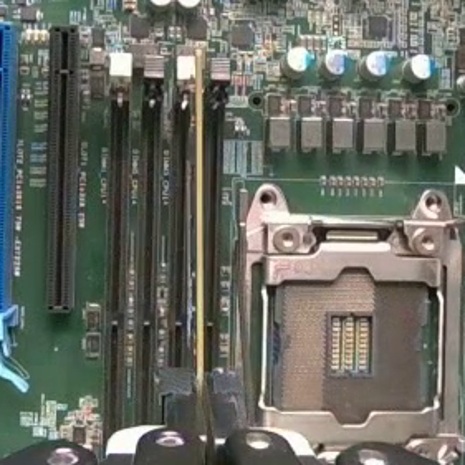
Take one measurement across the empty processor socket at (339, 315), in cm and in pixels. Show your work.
True size ~ 6.6 cm
Endpoints: (266, 315), (460, 317)
Size in the image = sqrt((460 - 266)**2 + (317 - 315)**2) = 194 px
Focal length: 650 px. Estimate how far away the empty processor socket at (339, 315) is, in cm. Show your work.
Depth = focal length * true size / size in the image = 650 * 6.6 / 194 = 22.1 cm
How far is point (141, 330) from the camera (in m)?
0.21
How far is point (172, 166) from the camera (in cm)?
21.3
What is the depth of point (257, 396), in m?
0.21
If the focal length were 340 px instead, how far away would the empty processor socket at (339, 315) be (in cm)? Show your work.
Depth = focal length * true size / size in the image = 340 * 6.6 / 194 = 11.6 cm
